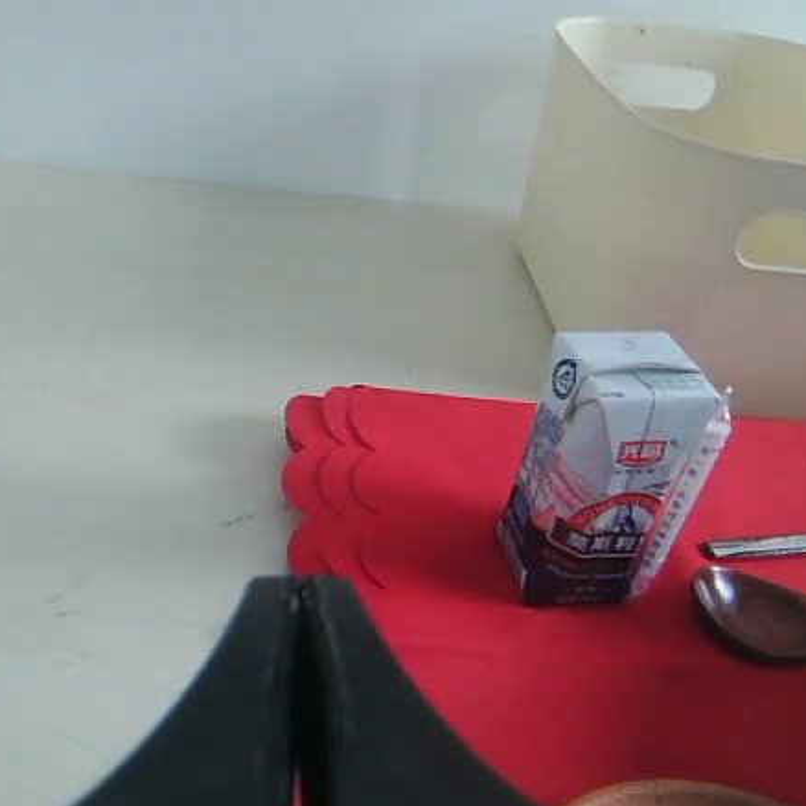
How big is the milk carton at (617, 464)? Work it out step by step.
True span ≈ 10.6 cm
Endpoints: (576, 602), (657, 331)
Span in pixels = sqrt((657 - 576)^2 + (602 - 331)^2) = 283 px
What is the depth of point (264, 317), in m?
0.53
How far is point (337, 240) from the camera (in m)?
0.62
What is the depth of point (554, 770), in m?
0.29
